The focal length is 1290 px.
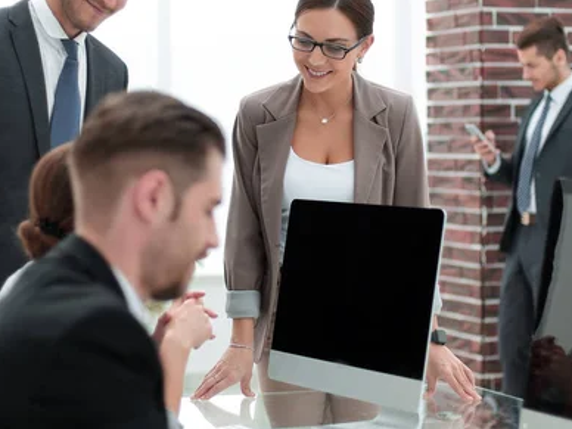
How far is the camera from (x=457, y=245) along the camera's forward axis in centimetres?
595

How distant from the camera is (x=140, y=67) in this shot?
714cm

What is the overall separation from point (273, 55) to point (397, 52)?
0.82m

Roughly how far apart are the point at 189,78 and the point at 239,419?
4.62m

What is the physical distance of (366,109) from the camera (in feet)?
9.83

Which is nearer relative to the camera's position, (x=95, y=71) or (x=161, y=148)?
(x=161, y=148)

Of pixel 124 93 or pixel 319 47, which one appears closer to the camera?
pixel 124 93

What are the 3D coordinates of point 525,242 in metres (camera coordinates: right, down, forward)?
(1.02, 0.12, 5.50)

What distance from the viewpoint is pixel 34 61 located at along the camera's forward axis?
2.92 m

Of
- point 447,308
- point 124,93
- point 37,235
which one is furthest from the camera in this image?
point 447,308

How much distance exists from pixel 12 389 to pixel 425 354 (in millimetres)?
1321

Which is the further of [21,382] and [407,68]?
[407,68]

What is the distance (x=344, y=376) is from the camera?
2.69m

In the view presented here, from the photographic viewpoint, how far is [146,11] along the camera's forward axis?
7116 millimetres

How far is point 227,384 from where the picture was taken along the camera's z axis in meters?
2.94

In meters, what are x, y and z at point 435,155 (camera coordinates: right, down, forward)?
(0.70, -0.28, 6.05)

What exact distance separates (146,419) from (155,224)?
24 cm

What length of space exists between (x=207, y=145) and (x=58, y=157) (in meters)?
0.48

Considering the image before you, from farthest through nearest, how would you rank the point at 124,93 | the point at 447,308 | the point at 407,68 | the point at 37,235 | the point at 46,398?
the point at 407,68 > the point at 447,308 > the point at 37,235 > the point at 124,93 > the point at 46,398

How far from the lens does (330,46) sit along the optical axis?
9.46 feet

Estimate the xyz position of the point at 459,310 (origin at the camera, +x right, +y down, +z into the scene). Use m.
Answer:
(0.80, 0.44, 5.96)

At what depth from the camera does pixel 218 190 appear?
1.57m

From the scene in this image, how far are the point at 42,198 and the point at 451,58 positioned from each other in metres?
4.11
